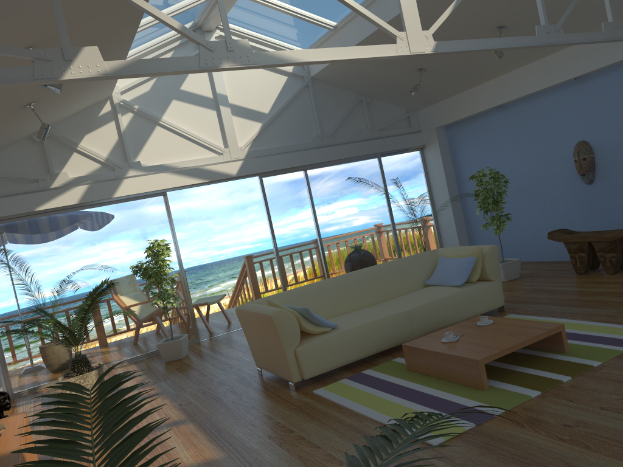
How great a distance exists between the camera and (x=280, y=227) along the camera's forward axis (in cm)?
754

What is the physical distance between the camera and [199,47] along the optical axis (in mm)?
3058

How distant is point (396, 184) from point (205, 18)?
147 inches

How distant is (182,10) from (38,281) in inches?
138

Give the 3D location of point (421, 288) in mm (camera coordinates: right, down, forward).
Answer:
(1117, 557, 5457)

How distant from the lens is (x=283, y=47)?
7670 millimetres

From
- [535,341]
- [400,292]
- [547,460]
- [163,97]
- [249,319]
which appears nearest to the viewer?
[547,460]

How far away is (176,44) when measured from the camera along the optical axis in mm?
7010

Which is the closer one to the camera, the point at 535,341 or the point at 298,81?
the point at 535,341

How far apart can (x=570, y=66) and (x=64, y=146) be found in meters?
5.99

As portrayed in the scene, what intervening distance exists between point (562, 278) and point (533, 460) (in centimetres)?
405

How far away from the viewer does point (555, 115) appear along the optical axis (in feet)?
22.2

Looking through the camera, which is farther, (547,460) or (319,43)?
(319,43)

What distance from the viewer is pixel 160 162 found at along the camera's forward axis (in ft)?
22.6

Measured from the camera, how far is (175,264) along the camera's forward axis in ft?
22.7

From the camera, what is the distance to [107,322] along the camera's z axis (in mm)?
6509

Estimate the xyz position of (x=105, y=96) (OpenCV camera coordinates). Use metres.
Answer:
(-2.50, -1.66, 6.54)

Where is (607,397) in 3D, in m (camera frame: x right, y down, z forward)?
(1.60, 0.89, 2.92)

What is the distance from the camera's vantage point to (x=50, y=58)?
2.70 m

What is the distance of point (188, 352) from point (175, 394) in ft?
5.58

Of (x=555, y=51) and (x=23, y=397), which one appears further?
(x=555, y=51)

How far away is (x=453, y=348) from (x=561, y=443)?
116 cm

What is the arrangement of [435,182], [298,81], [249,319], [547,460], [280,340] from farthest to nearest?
[435,182], [298,81], [249,319], [280,340], [547,460]
